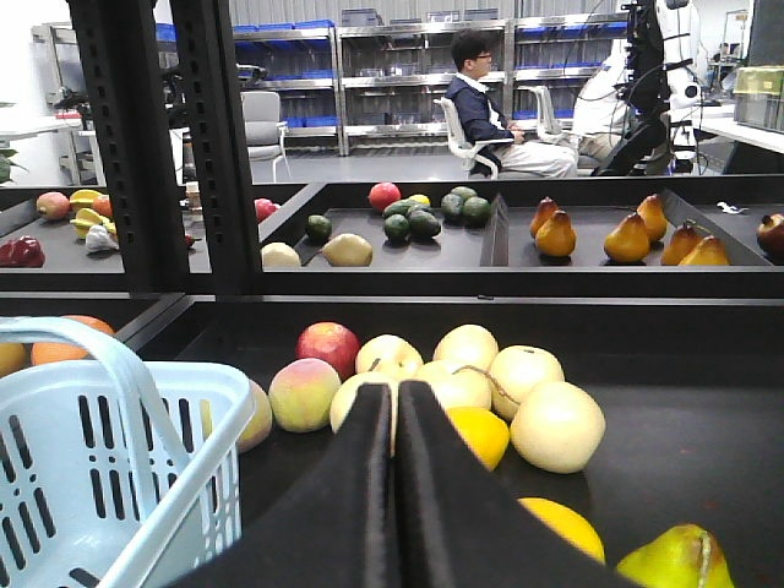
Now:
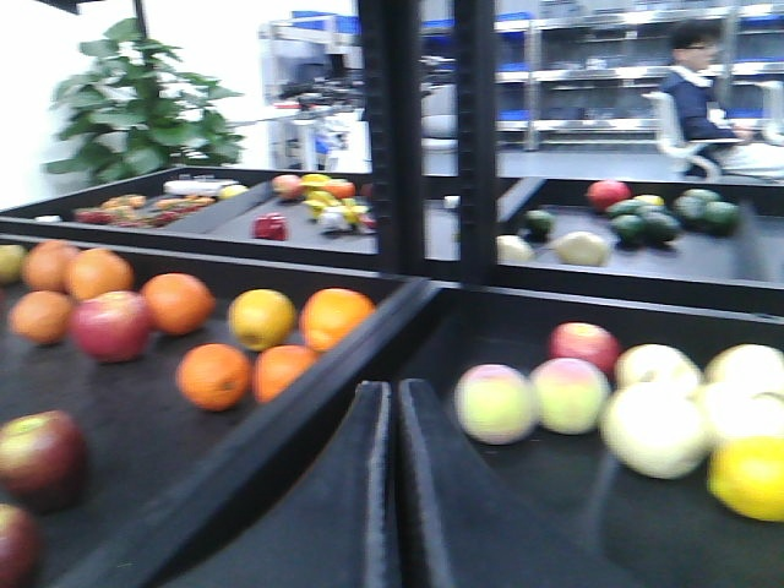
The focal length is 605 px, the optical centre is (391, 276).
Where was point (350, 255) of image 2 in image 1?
[105, 276]
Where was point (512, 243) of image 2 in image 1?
[283, 249]
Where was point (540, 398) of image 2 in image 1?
[273, 401]
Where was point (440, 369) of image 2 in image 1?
hidden
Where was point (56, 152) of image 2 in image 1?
out of view
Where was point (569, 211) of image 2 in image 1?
[351, 213]
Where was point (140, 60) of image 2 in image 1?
out of view
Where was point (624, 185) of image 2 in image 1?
[395, 186]
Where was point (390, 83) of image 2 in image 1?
[115, 93]
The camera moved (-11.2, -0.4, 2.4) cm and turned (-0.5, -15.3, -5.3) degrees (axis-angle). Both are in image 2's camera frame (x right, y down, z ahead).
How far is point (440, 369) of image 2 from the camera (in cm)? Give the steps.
Same point in image 1: hidden, so can't triangulate
Depth ≈ 75.5 cm
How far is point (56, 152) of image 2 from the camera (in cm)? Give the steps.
Same point in image 1: out of view, so can't triangulate
Depth ≈ 287.5 cm
